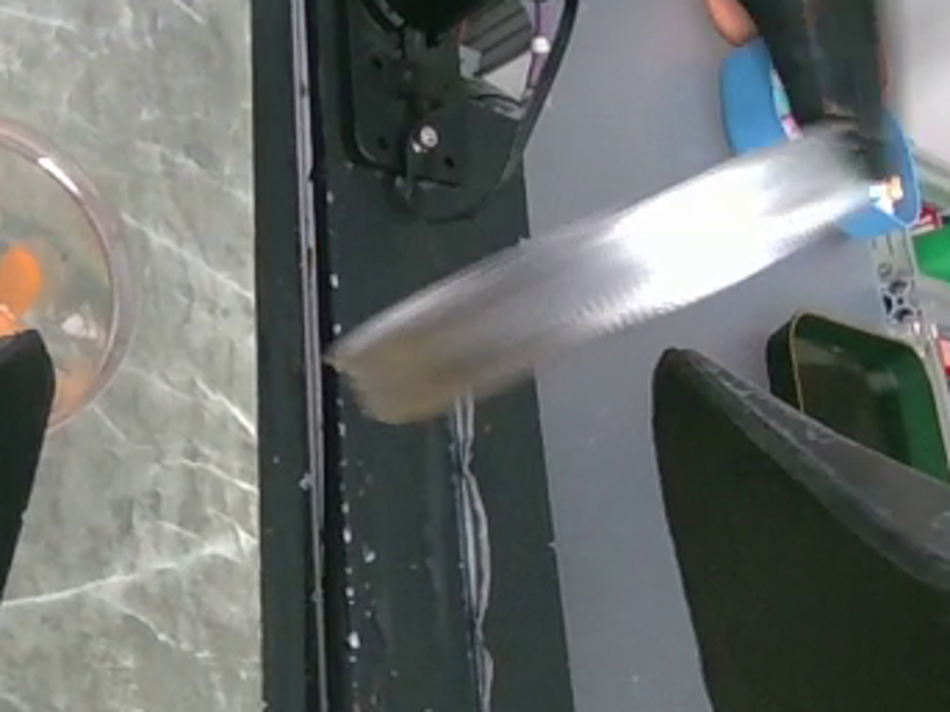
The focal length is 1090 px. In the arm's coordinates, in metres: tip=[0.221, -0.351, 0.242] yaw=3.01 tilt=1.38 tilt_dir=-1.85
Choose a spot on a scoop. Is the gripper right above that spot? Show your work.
Scoop: pixel (605, 275)
Spot straight below the gripper: (346, 371)
Error right in the image ~ 0.012 m
Error up in the image ~ 0.005 m
Image right, in the arm's axes = (cos(yaw), sin(yaw)) = (cos(3.01), sin(3.01)) = (-0.991, 0.131)
Image up, in the arm's axes = (-sin(yaw), cos(yaw)) = (-0.131, -0.991)
Move = error right * image right + error up * image up = 0.012 * (-0.991, 0.131) + 0.005 * (-0.131, -0.991) = (-0.013, -0.003) m
Goal = tip + move = (0.221, -0.351) + (-0.013, -0.003) = (0.208, -0.354) m
Length of the move = sqrt((-0.013)**2 + (-0.003)**2) = 0.013 m
Lined up (within 0.02 m)? 0.013 < 0.02, so yes
